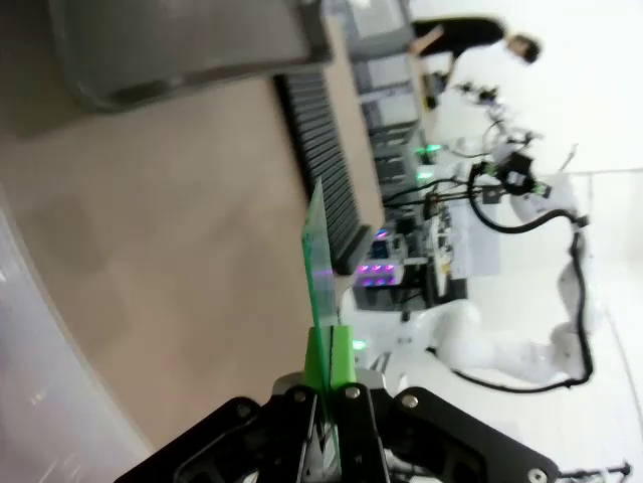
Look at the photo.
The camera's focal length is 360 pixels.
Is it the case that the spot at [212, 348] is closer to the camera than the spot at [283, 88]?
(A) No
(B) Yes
B
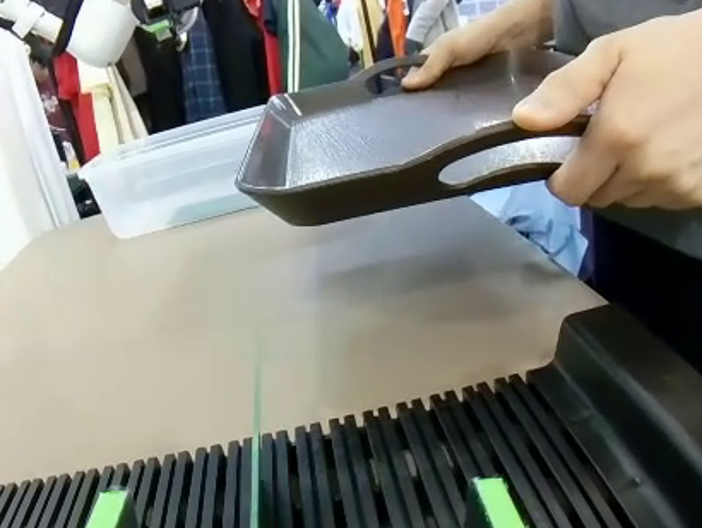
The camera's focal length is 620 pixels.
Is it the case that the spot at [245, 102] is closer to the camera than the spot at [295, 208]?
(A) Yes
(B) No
B
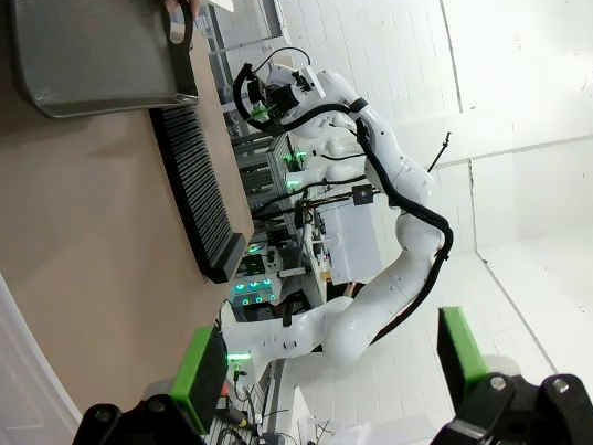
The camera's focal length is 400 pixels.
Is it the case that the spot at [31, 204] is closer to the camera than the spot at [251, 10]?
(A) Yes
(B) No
A
